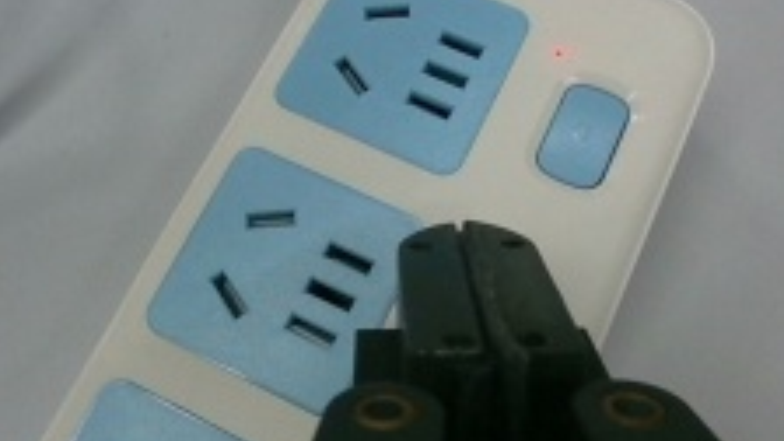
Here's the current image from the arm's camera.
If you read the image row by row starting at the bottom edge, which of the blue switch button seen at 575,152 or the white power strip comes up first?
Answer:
the blue switch button
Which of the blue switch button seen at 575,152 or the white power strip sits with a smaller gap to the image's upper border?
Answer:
the white power strip
